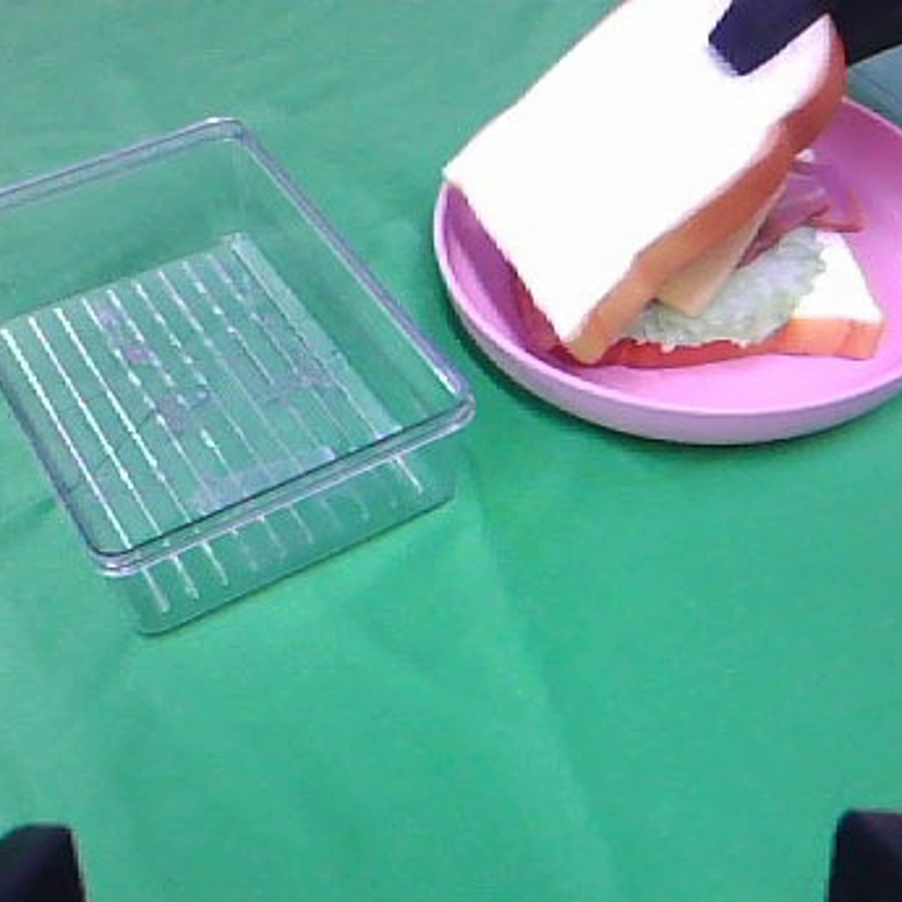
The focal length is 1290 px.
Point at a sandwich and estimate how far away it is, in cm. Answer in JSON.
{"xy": [649, 194], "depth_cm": 43.9}
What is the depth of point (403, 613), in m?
0.43
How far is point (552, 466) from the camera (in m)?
0.47
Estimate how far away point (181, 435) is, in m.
0.48
